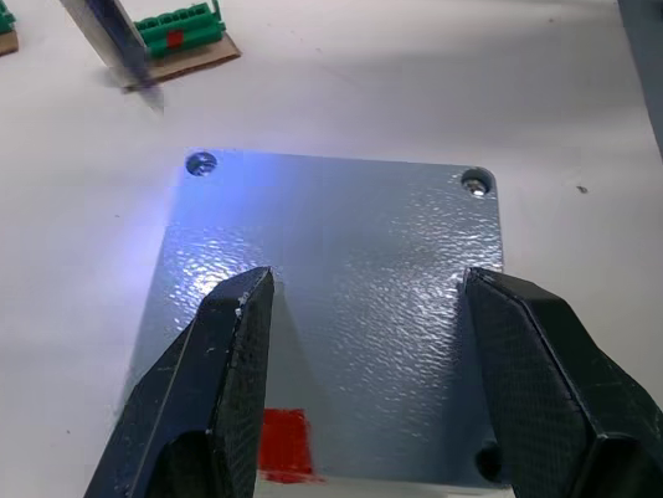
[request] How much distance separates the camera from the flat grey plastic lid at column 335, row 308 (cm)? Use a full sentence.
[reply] The flat grey plastic lid at column 335, row 308 sits 10.3 centimetres from the camera.
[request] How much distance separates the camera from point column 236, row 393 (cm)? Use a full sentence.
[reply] Point column 236, row 393 sits 6.7 centimetres from the camera.
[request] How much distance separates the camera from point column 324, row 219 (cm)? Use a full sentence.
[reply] Point column 324, row 219 sits 11.2 centimetres from the camera.
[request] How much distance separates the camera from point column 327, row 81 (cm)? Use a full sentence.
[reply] Point column 327, row 81 sits 20.7 centimetres from the camera.
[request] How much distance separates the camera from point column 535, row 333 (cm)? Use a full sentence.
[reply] Point column 535, row 333 sits 6.9 centimetres from the camera.
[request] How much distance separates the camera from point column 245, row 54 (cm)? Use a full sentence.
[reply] Point column 245, row 54 sits 21.7 centimetres from the camera.
